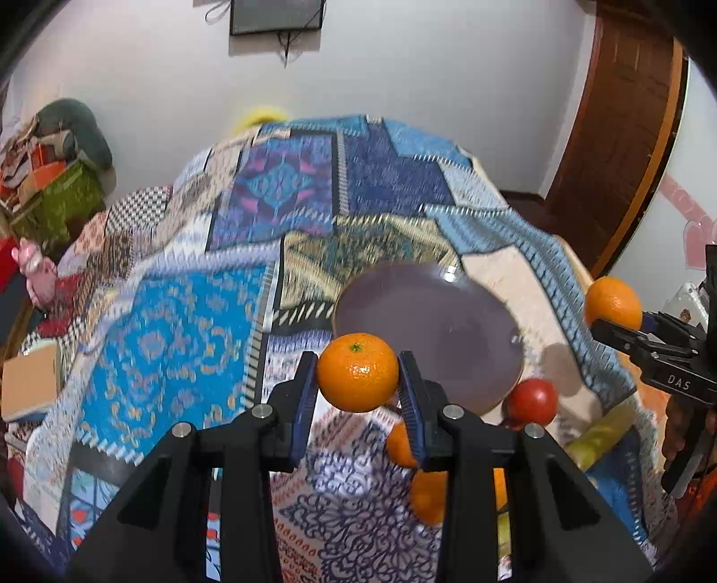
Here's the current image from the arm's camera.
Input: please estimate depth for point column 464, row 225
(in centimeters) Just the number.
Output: 42.7
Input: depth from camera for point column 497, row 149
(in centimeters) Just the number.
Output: 151.7
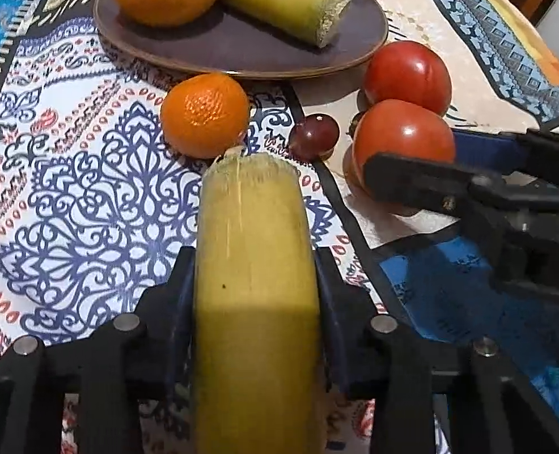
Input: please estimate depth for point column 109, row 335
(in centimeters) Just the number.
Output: 7.3
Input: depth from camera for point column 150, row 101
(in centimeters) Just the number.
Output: 15.3
